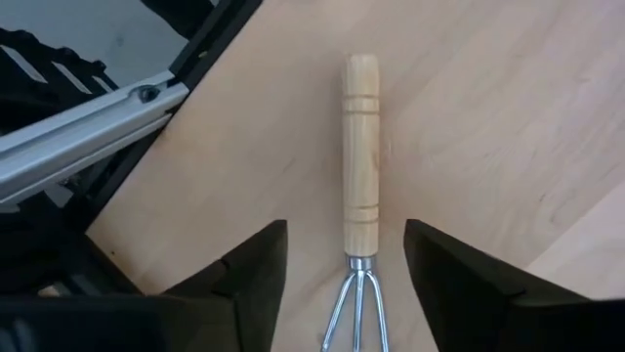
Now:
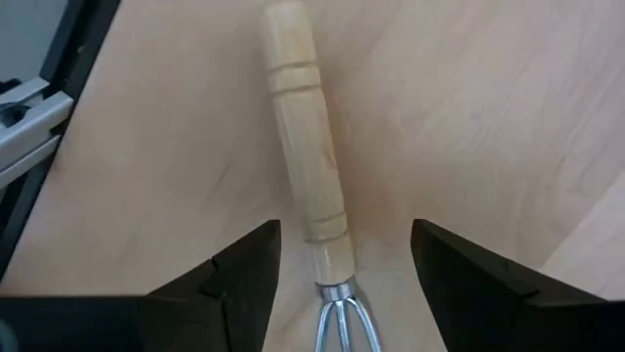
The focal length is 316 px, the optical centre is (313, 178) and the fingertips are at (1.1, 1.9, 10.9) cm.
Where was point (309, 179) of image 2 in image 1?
[357, 176]
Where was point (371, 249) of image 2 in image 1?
[392, 236]
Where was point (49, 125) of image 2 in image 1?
[166, 107]
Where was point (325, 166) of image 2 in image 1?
[371, 169]
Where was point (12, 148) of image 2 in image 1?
[138, 120]
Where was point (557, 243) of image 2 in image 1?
[533, 257]
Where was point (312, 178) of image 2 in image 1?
[360, 175]
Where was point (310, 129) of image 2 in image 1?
[365, 141]
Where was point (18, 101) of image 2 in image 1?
[154, 84]
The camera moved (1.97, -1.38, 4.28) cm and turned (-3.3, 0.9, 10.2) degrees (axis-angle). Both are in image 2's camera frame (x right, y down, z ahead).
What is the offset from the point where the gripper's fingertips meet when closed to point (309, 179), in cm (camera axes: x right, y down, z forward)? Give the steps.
Match in image 1: (357, 176)
Lens distortion: small
Corrected for the turn = (357, 176) rotated by (3.3, -0.9, -10.2) degrees = (349, 151)
Parallax in x = 349 - 309 = 40 px
Pixels from centre = 349 - 313 = 36 px
Depth = (focal length × move right - pixels from centre × move ahead) / parallax = (316 × 1.97 - 36 × 4.28) / 40 = (622.52 - 154.08) / 40 = 468.44 / 40 = 11.7 cm
Right of the camera = (x - centre x) × depth / focal length = (309 - 313) × 11.7 / 316 = -0.1 cm
Down from the camera = (y - centre y) × depth / focal length = (179 - 178) × 11.7 / 316 = 0.0 cm
From the fingertips = (right, down, depth) - fingertips = (-0.1, 0.0, 11.7) - (1.1, 1.9, 10.9) = (-1.2, -1.9, 0.8) cm
Would closing now pinch that exact spot? maybe
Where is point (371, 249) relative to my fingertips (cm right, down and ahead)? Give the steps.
Match in image 1: (392, 236)
Lens distortion: small
Corrected for the turn = (392, 236) rotated by (3.3, -0.9, -10.2) degrees = (393, 203)
Parallax in y = 203 - 249 = -46 px
Pixels from centre = 203 - 178 = 25 px
Depth = (focal length × move down - pixels from centre × move ahead) / parallax = (316 × (-1.38) - 25 × 4.28) / (-46) = (-436.08 - 107) / (-46) = -543.08 / (-46) = 11.8 cm
Right of the camera = (x - centre x) × depth / focal length = (371 - 313) × 11.8 / 316 = 2.2 cm
Down from the camera = (y - centre y) × depth / focal length = (249 - 178) × 11.8 / 316 = 2.7 cm
From the fingertips = (right, down, depth) - fingertips = (2.2, 2.7, 11.8) - (1.1, 1.9, 10.9) = (1.1, 0.8, 0.9) cm
Would closing now pinch that exact spot? maybe
